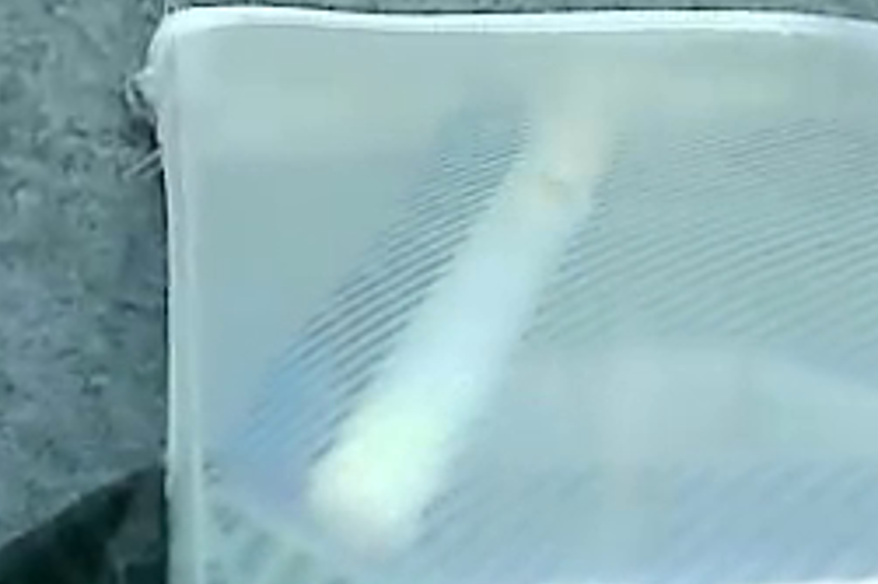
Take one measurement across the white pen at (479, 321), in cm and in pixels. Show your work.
True span ≈ 1.7 cm
Edges: (427, 289), (516, 344)
Span in pixels = sqrt((516 - 427)^2 + (344 - 289)^2) = 105 px
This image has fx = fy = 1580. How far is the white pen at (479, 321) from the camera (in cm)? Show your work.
Distance from the camera = focal length * true span / span in pixels = 1580 * 1.7 / 105 = 25.6 cm
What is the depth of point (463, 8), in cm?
27.9
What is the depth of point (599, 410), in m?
0.25
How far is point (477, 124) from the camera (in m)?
0.27
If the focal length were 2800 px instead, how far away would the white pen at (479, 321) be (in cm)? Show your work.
Distance from the camera = focal length * true span / span in pixels = 2800 * 1.7 / 105 = 45.3 cm
